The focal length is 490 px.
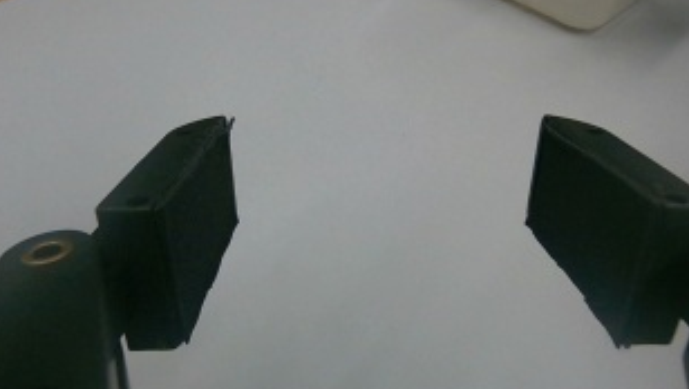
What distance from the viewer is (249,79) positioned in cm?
32.9

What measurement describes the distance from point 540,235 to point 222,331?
156 millimetres

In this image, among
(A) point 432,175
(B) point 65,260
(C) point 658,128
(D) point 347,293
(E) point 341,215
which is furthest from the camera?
(C) point 658,128

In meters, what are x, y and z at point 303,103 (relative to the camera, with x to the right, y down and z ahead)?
(-0.027, -0.059, 0.316)

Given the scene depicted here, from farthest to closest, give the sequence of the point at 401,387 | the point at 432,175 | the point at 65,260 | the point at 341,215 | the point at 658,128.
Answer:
the point at 658,128 → the point at 432,175 → the point at 341,215 → the point at 401,387 → the point at 65,260

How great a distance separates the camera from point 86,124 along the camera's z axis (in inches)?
11.60

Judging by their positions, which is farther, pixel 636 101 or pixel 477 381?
pixel 636 101

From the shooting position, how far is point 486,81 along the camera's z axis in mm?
340

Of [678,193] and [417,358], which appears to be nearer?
[678,193]

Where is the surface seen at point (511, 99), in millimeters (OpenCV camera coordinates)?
(115, -66, 329)

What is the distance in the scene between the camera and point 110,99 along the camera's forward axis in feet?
1.02

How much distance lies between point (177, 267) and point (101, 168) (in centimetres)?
22.2

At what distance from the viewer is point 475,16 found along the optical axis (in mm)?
395

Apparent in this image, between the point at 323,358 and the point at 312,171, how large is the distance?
10.8 centimetres

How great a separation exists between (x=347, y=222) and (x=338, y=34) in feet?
0.59

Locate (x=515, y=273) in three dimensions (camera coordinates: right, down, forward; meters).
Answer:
(0.086, 0.039, 0.243)

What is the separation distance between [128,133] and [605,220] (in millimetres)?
275

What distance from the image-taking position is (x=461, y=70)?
34.8cm

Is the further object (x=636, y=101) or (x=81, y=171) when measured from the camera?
(x=636, y=101)

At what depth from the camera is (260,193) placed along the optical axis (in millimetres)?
266

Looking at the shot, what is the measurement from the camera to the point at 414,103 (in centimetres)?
32.1

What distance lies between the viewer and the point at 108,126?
0.966 feet

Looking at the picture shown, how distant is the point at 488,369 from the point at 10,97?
0.32 metres
